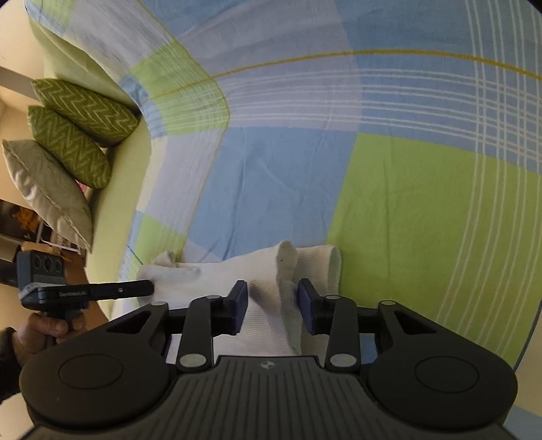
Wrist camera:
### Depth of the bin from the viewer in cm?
Not in view

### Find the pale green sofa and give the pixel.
(125, 176)

